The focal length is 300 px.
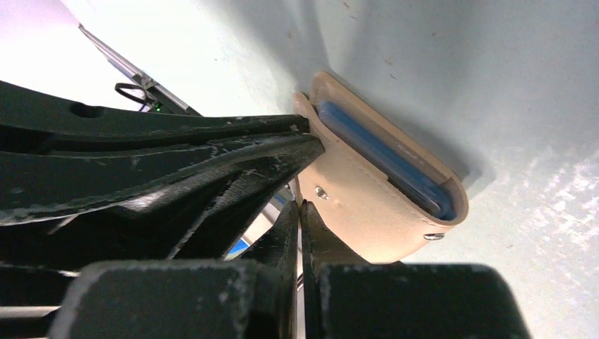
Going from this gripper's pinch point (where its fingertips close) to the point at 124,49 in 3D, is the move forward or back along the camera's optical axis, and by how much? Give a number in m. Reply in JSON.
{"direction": "forward", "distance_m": 0.218}

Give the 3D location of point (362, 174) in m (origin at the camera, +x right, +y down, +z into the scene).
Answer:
(0.022, 0.001, 0.114)

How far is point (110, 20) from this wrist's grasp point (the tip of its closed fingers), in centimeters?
30.6

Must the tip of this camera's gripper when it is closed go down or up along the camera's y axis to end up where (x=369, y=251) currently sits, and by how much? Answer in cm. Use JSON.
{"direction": "down", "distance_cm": 2.2}

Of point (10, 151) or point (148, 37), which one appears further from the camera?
point (148, 37)

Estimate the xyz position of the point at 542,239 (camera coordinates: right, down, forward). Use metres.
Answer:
(0.072, 0.020, 0.090)

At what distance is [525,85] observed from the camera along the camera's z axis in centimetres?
6.0

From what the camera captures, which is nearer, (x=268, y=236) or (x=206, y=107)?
(x=268, y=236)

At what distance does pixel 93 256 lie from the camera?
90 millimetres

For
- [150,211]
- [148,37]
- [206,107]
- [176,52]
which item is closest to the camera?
[150,211]

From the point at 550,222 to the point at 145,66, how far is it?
388 mm

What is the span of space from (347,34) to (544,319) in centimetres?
13.7

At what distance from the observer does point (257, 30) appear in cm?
11.8

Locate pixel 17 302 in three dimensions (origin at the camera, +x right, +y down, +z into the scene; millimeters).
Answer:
(-72, 33, 77)

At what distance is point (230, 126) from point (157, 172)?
0.102ft

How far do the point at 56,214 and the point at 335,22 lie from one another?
0.280 feet

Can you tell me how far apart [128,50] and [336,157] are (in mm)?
350

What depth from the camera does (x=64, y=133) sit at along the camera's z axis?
86 millimetres

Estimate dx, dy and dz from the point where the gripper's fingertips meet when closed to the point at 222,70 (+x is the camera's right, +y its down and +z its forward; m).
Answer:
(-0.047, -0.077, 0.031)

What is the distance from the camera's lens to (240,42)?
13.6 centimetres

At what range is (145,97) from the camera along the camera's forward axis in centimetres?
39.9

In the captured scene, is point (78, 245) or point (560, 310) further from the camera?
point (560, 310)

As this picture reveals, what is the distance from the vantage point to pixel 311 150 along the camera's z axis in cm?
12.2

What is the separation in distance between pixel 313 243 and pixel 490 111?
0.058 m

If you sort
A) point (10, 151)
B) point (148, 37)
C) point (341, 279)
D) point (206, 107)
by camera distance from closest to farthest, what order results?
1. point (341, 279)
2. point (10, 151)
3. point (148, 37)
4. point (206, 107)

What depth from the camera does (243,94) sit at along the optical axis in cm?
18.5

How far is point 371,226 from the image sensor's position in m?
0.131
